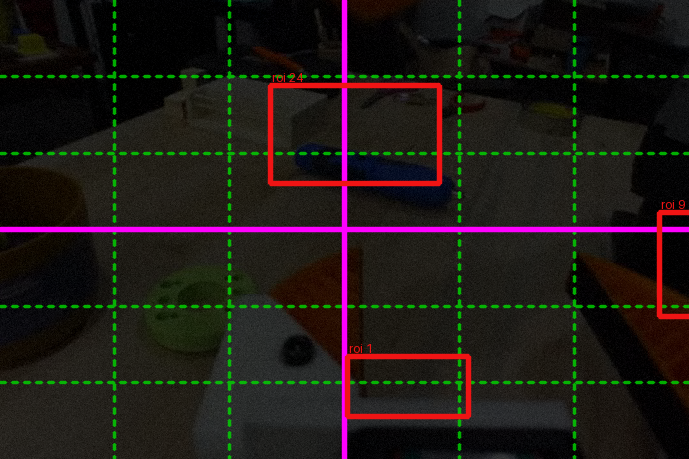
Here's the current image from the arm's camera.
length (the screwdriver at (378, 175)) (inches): 8.9
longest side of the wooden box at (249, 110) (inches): 8.4
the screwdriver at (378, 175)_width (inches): 1.8
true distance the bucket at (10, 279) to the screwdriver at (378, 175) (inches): 14.4
